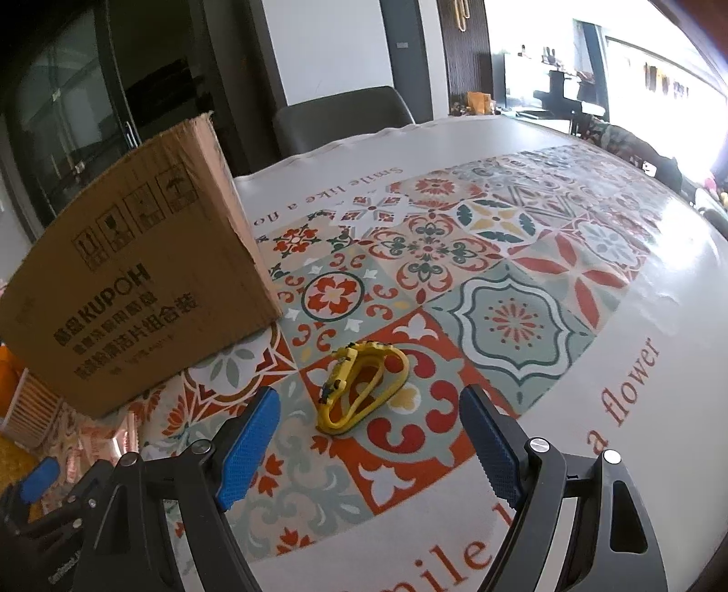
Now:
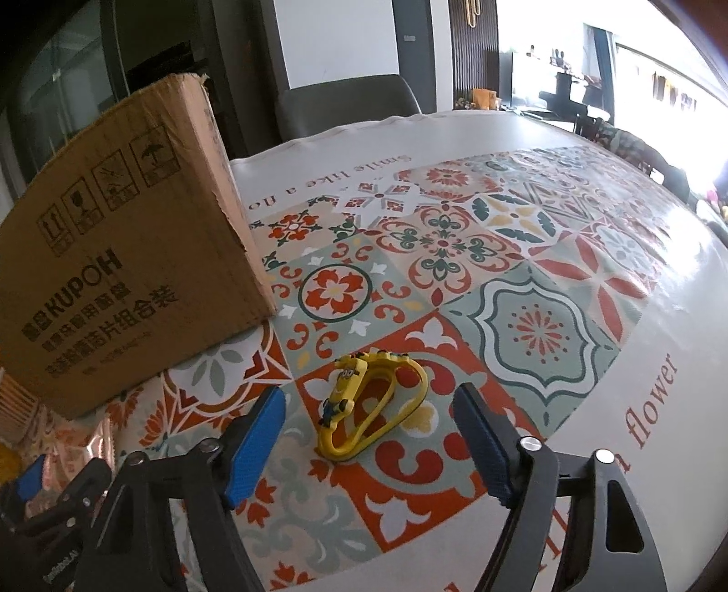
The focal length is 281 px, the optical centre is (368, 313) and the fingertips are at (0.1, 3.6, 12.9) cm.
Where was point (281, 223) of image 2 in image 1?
[284, 237]
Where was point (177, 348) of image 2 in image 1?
[196, 349]
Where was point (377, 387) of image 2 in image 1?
[368, 373]
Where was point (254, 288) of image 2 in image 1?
[263, 296]
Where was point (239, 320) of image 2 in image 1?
[250, 323]
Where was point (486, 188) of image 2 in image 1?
[471, 195]
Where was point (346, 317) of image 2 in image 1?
[342, 316]
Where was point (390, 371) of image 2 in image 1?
[378, 359]
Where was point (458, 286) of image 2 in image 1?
[440, 286]
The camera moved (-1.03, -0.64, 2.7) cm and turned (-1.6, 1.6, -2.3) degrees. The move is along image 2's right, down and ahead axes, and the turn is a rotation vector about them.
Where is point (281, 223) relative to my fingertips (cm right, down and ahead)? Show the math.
In image 1: (284, 237)
Lens distortion: small
With the camera's turn undone = (284, 237) rotated by (1.6, -1.6, 2.3) degrees = (278, 224)
Parallax in x = 278 − 281 = -3 px, too small to triangulate
Depth by eye ≈ 25.3 cm
Right of the camera ≈ -8.4 cm
Down from the camera ≈ -8.7 cm
Offset = (right, down, depth) − fingertips = (-8.4, -8.7, 25.3) − (0.1, 3.6, 12.9) = (-8.5, -12.3, 12.4) cm
If I closed now, would that point be between the fingertips? no
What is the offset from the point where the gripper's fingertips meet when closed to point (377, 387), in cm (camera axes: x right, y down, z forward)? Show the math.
In image 1: (368, 373)
Lens distortion: small
With the camera's turn undone = (368, 373) rotated by (1.6, -1.6, 2.3) degrees = (358, 365)
Parallax in y = 365 − 387 = -22 px
Pixels from centre = 365 − 313 = 52 px
Depth = (focal length × move down − pixels from centre × move ahead) ÷ parallax = (281 × (-0.64) − 52 × 2.7) ÷ (-22) = (-179.84 − 140.4) ÷ (-22) = -320.24 ÷ (-22) = 14.6 cm
Right of the camera = (x − centre x) × depth ÷ focal length = (377 − 368) × 14.6 ÷ 281 = 0.5 cm
Down from the camera = (y − centre y) × depth ÷ focal length = (387 − 313) × 14.6 ÷ 281 = 3.8 cm
Offset = (right, down, depth) − fingertips = (0.5, 3.8, 14.6) − (0.1, 3.6, 12.9) = (0.4, 0.2, 1.7) cm
If I closed now, would that point be between the fingertips? maybe
